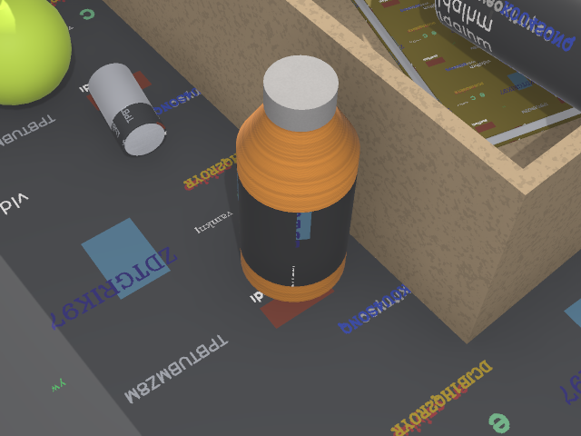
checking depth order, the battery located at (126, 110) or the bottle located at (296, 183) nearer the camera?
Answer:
the bottle
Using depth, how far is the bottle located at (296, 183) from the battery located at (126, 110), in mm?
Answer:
150 mm
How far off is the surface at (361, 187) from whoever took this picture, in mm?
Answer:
432 mm
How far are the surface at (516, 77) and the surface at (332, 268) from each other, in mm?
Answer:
173 mm
